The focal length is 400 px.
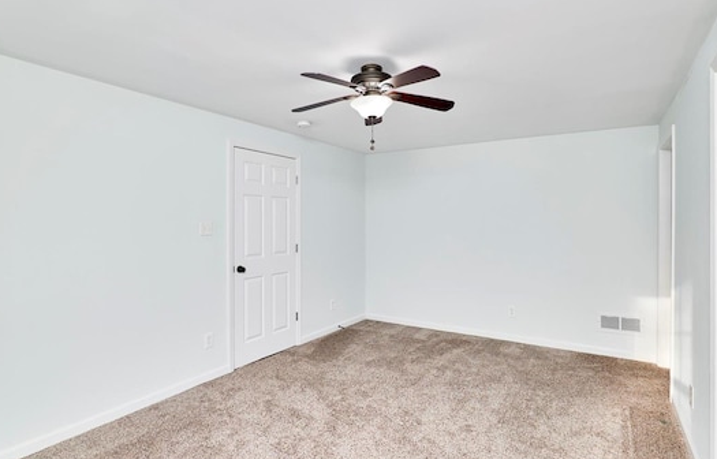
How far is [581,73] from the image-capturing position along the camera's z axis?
245 centimetres

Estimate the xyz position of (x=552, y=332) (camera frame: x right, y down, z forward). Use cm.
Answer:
(213, 113, 425)

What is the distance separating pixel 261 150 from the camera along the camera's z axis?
4.01 meters

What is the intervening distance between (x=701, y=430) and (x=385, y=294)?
3685 mm

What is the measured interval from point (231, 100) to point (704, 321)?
339 cm

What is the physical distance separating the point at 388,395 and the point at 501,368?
1218mm

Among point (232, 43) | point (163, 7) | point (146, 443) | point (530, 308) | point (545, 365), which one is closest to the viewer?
point (163, 7)

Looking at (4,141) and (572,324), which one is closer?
(4,141)

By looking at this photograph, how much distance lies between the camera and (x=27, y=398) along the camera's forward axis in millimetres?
2479

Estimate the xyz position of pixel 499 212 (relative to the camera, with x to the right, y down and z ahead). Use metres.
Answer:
(1.65, -0.20, 4.55)

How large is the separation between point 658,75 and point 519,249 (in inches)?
91.2

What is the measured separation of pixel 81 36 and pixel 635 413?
4171 mm

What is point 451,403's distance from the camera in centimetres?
298

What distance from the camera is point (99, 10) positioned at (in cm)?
183

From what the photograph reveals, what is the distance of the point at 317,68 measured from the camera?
243cm

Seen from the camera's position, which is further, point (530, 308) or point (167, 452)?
point (530, 308)

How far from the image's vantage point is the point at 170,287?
10.6 feet

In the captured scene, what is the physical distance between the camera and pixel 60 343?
2613 millimetres

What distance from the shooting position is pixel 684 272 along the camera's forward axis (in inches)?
97.7

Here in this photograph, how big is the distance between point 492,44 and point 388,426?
2.44m

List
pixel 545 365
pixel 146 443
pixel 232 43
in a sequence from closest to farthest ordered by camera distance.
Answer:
pixel 232 43 → pixel 146 443 → pixel 545 365

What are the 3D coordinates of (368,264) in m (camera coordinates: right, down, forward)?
(0.15, 0.49, 5.54)

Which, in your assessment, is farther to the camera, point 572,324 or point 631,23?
point 572,324
